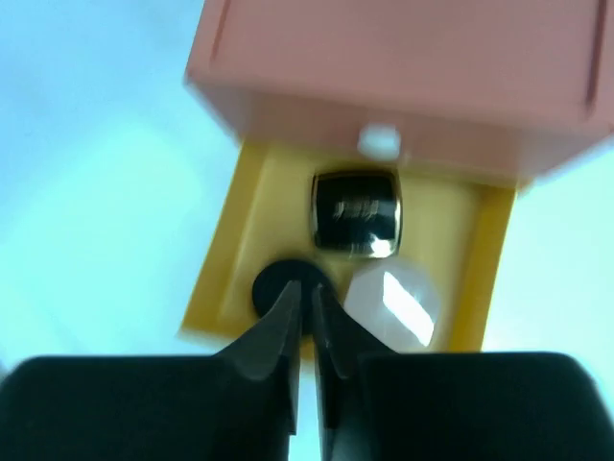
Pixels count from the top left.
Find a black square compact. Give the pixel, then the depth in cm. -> (357,213), 26.5 centimeters
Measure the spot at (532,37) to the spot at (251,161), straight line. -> ~19.4 centimeters
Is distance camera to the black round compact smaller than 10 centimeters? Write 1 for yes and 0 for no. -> 0
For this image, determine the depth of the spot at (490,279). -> ~23.8 centimeters
